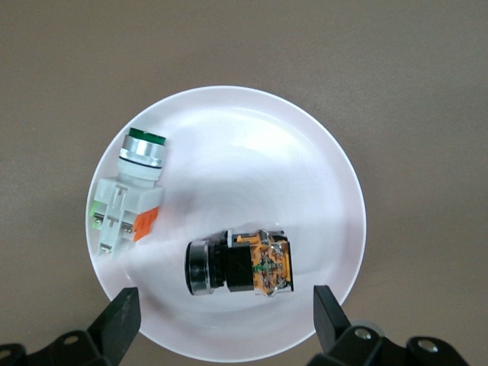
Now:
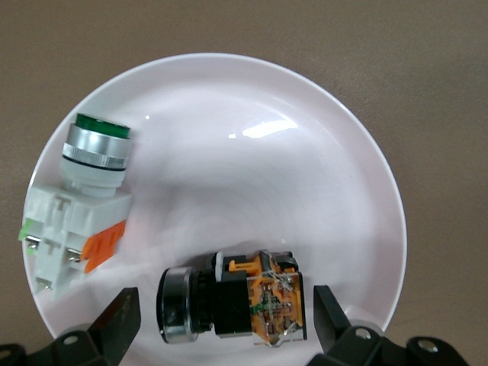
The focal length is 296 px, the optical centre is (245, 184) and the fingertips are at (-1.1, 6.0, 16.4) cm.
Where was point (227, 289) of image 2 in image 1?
[236, 253]
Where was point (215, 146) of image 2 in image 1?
[226, 152]
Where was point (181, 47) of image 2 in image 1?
[202, 81]
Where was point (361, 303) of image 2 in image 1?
[334, 271]
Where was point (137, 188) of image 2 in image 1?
[167, 183]
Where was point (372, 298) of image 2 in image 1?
[341, 267]
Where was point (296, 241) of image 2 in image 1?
[287, 223]
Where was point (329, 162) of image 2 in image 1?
[310, 163]
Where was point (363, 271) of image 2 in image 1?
[335, 246]
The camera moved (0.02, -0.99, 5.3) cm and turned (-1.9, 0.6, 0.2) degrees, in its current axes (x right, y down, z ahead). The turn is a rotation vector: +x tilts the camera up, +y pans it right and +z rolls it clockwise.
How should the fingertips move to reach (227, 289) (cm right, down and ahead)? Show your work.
In image 1: (236, 253)
Lens distortion: small
Corrected for the turn = (236, 253) rotated by (1.9, -0.6, -0.2) degrees = (233, 243)
Shift in y = 243 - 289 = -46 px
Pixels from centre = 243 - 184 = 59 px
Depth = (focal length * move down - pixels from centre * move ahead) / shift = (296 * (-0.99) - 59 * 5.3) / (-46) = (-293.04 - 312.7) / (-46) = -605.74 / (-46) = 13.2 cm
Right of the camera = (x - centre x) * depth / focal length = (227 - 245) * 13.2 / 296 = -0.8 cm
Down from the camera = (y - centre y) * depth / focal length = (289 - 184) * 13.2 / 296 = 4.7 cm
Offset = (right, down, depth) - fingertips = (-0.8, 4.7, 13.2) - (-1.1, 6.0, 16.4) = (0.3, -1.3, -3.2) cm
Would the fingertips close on that exact spot? maybe
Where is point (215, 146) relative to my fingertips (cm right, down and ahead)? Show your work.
In image 1: (226, 152)
Lens distortion: small
Corrected for the turn = (226, 152) rotated by (1.9, -0.6, -0.2) degrees = (223, 142)
Shift in x = 223 - 215 = 8 px, too small to triangulate
Estimated depth: about 14.9 cm
Right of the camera = (x - centre x) * depth / focal length = (215 - 245) * 14.9 / 296 = -1.5 cm
Down from the camera = (y - centre y) * depth / focal length = (146 - 184) * 14.9 / 296 = -1.9 cm
Offset = (right, down, depth) - fingertips = (-1.5, -1.9, 14.9) - (-1.1, 6.0, 16.4) = (-0.4, -7.9, -1.5) cm
Would the fingertips close on that exact spot? no
